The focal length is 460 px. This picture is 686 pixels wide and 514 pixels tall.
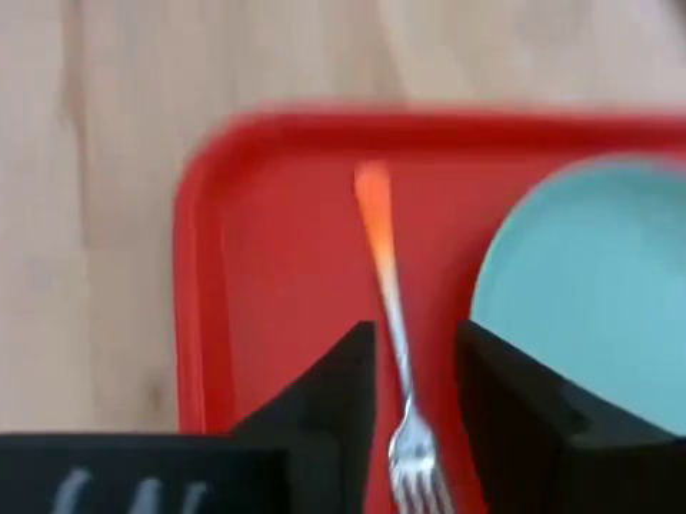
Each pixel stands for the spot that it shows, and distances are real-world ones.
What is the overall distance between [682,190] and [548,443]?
285 millimetres

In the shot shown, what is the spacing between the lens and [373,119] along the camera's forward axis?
0.853 ft

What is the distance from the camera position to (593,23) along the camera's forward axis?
0.361 meters

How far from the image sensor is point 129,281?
0.738 feet

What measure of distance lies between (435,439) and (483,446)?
148 millimetres

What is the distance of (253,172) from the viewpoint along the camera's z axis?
252 mm

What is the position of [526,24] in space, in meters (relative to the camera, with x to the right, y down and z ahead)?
(0.140, -0.177, 0.345)

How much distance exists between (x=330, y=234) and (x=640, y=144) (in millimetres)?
234

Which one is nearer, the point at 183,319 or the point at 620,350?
the point at 183,319

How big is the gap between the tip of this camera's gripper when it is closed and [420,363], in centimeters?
13.2

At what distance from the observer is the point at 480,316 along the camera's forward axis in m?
0.216

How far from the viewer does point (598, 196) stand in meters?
0.267

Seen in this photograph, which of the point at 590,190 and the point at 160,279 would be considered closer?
the point at 160,279

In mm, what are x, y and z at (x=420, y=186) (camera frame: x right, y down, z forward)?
(46, -42, 272)

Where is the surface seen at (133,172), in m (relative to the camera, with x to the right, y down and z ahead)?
(-0.108, -0.044, 0.246)

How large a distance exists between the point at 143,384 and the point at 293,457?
197 mm

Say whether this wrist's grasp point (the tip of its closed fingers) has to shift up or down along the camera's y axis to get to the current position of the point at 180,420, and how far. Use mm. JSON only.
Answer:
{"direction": "down", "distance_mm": 46}

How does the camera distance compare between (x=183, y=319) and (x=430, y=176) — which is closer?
(x=183, y=319)

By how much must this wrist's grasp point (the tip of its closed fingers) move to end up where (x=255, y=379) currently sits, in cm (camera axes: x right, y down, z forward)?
(-5.7, 3.7, 10.9)

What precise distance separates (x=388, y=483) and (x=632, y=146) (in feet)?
0.901

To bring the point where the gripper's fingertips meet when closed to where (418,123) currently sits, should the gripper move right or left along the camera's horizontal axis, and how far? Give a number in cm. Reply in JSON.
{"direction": "right", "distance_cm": 2.7}

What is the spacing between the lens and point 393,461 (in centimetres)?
21.4

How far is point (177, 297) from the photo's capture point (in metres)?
0.203

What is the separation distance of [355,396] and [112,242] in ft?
0.652

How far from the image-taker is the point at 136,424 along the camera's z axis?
203 millimetres
